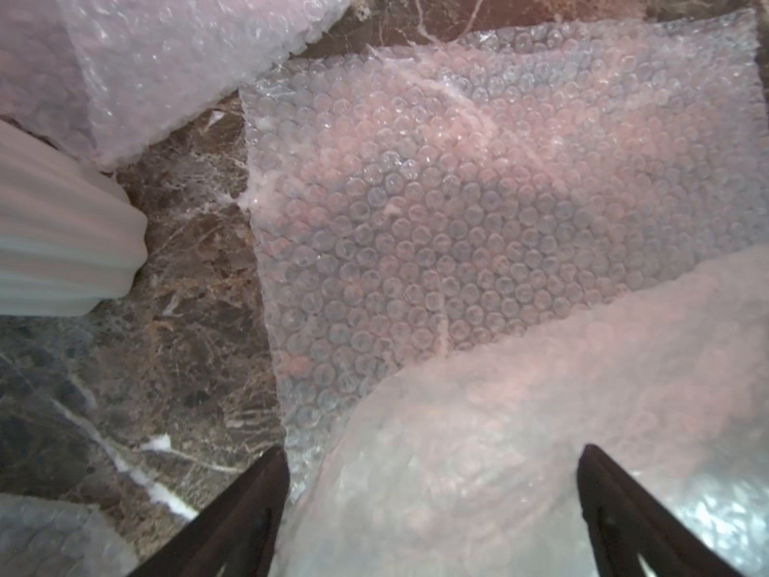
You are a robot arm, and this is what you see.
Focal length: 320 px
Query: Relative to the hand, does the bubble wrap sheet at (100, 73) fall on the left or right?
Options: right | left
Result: left
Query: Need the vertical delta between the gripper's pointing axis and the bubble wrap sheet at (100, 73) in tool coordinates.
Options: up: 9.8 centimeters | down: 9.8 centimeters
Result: up: 9.8 centimeters
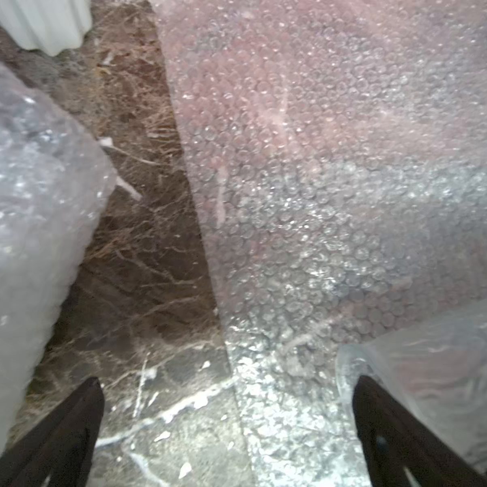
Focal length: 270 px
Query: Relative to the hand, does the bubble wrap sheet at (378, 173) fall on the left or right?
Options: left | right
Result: right
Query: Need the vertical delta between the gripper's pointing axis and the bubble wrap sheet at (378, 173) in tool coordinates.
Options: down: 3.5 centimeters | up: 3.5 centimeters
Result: up: 3.5 centimeters
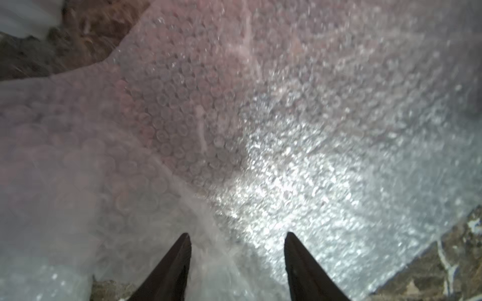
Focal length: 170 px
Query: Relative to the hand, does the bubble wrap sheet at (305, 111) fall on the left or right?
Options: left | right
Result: right
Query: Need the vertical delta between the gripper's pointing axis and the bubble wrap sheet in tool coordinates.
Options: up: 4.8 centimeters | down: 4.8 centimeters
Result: up: 4.8 centimeters
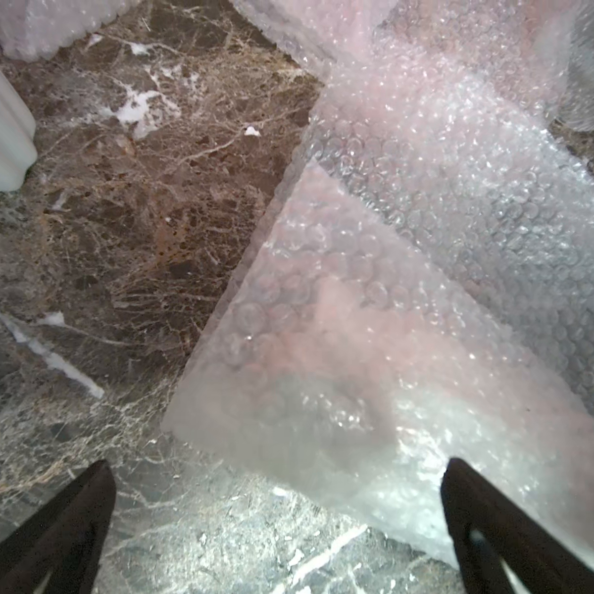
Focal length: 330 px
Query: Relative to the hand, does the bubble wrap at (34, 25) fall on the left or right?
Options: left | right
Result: left
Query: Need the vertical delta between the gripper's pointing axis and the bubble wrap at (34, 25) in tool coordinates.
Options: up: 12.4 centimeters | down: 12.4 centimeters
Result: up: 12.4 centimeters
